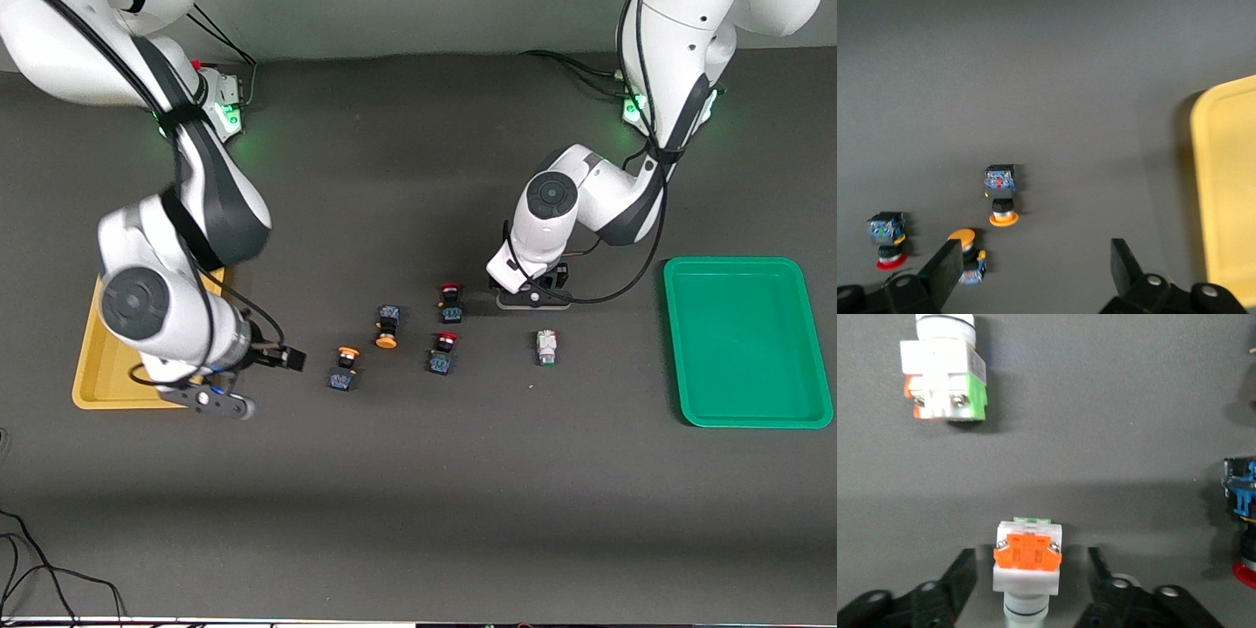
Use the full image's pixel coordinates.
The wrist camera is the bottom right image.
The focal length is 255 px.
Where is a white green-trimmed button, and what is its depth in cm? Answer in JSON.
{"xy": [944, 379], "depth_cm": 11.7}
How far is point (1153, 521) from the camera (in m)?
0.164
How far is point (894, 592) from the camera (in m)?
0.172
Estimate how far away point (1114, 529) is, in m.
0.165
